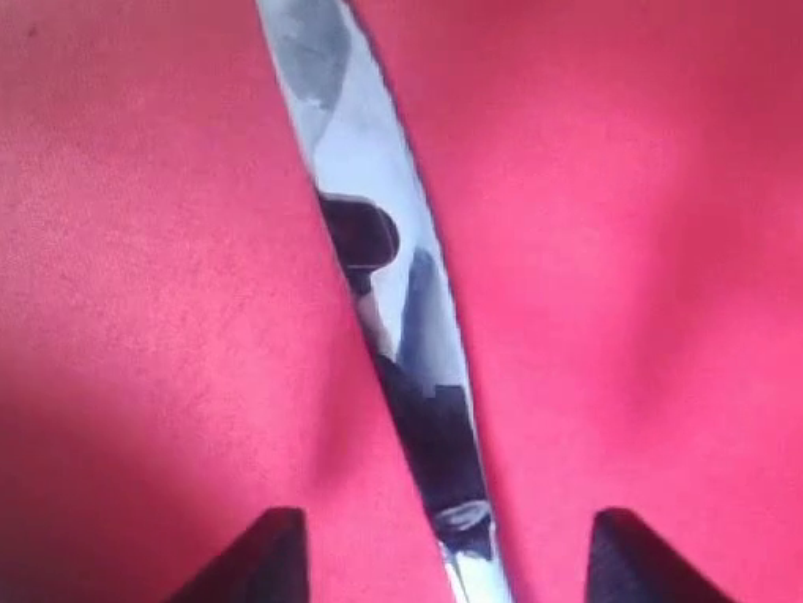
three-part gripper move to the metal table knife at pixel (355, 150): 0.016 m to the left, 0.059 m up, 0.030 m forward
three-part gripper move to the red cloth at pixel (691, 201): 0.043 m to the right, 0.049 m up, 0.037 m forward
